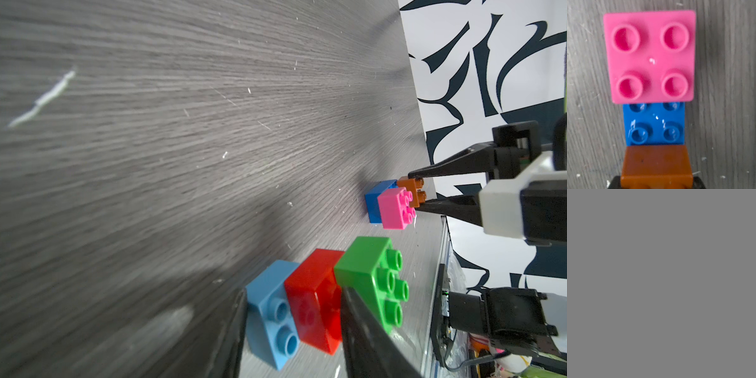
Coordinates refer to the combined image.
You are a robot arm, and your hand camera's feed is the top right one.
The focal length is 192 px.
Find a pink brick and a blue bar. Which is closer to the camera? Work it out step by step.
Pink brick: at (649, 57), depth ≈ 6.9 cm
Blue bar: at (653, 124), depth ≈ 9.2 cm
Compare the depths: 6.9 < 9.2
Answer: pink brick
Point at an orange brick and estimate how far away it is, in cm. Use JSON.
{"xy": [655, 159], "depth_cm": 8.7}
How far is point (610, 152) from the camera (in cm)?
12.5
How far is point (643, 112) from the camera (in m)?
0.09
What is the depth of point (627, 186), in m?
0.08
